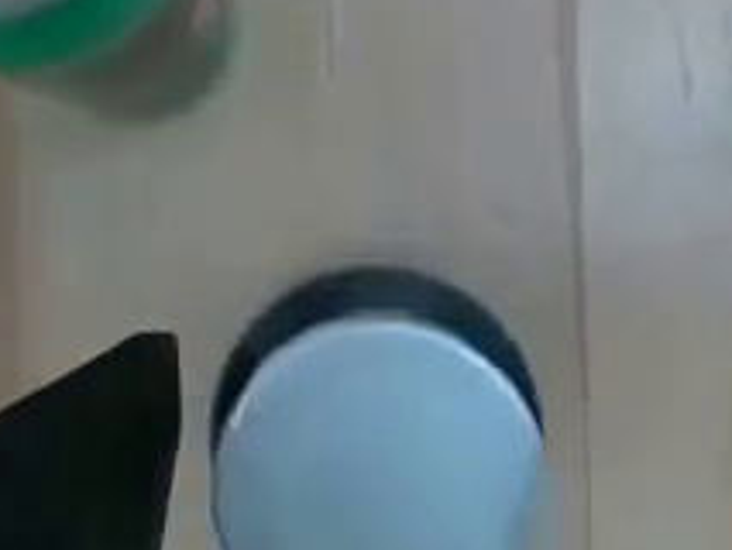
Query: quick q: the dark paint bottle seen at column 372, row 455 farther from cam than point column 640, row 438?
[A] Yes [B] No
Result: [B]
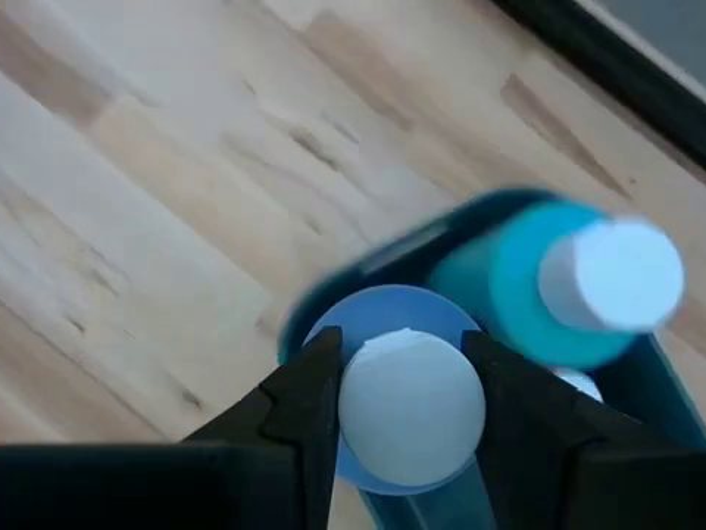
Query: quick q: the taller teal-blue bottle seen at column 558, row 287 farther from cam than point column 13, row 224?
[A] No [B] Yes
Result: [A]
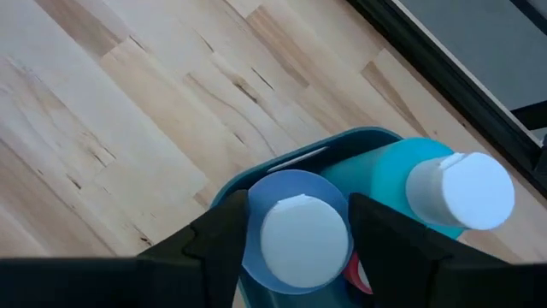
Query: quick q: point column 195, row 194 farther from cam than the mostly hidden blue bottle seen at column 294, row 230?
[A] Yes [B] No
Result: [A]
